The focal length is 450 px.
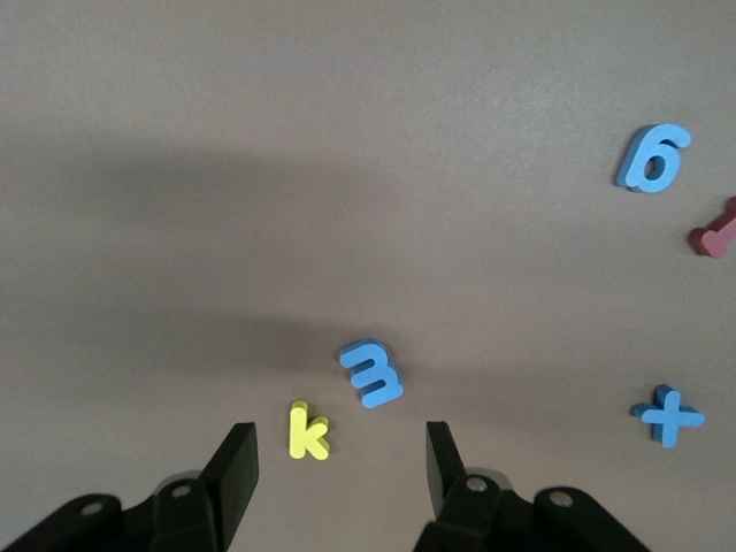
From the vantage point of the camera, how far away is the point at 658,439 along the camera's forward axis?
0.26m

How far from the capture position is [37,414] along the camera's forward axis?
0.25 meters

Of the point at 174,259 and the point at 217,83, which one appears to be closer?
the point at 217,83

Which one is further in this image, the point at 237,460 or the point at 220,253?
the point at 220,253

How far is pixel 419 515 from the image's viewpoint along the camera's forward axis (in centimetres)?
27.8

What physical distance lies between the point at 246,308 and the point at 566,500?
17.9 cm

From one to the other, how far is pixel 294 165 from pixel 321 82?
0.04 metres

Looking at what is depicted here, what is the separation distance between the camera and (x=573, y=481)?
27.5 centimetres

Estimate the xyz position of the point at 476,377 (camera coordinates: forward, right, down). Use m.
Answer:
(0.254, 0.060, 0.057)

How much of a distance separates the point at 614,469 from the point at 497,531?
8.68 inches

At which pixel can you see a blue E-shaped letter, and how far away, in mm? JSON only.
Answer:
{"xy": [372, 373], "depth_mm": 241}

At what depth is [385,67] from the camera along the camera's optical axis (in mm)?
206

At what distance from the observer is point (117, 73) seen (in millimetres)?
203

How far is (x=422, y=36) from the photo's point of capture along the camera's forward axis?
0.666 ft

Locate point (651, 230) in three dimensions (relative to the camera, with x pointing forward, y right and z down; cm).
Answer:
(23.2, 14.8, -2.5)

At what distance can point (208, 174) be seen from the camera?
217 mm

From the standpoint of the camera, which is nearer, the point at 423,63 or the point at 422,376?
the point at 423,63

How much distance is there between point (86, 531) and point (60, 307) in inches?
6.93
